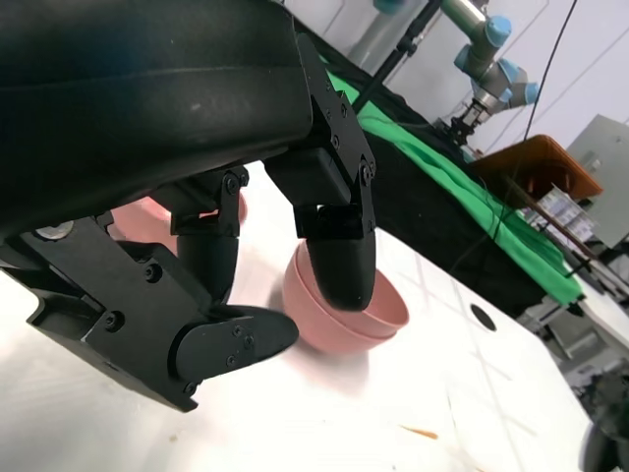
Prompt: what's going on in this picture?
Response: a black robot gripper is hovering over a white table with pink bowls on it, with a green cloth and another robot arm in the background.

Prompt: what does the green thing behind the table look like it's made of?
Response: some kind of fabric

Prompt: At what distance from the camera does pixel [266, 301] appear?
Response: 359 millimetres

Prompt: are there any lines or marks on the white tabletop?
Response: yes, it has faint straight lines crossing it plus a small orange-brown smear near the bottom.

Prompt: Is it more than 400 millimetres from the camera to the green cloth at pixel [462, 188]? Return a boolean.
Response: True

